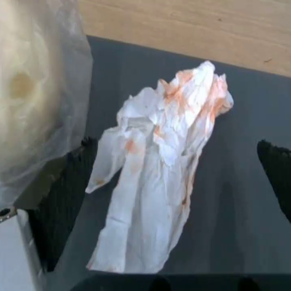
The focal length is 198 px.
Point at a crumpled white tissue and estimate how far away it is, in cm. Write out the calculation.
Pixel: (158, 178)
Opposite edges: (98, 145), (193, 183)
Size in the image = sqrt((193 - 98)**2 + (183 - 145)**2) = 102 px
Real size ~ 6.3 cm
Depth = focal length * real size / size in the image = 198 * 6.3 / 102 = 12.2 cm
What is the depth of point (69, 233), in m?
0.091
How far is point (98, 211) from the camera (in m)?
0.120
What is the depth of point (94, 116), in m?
0.147
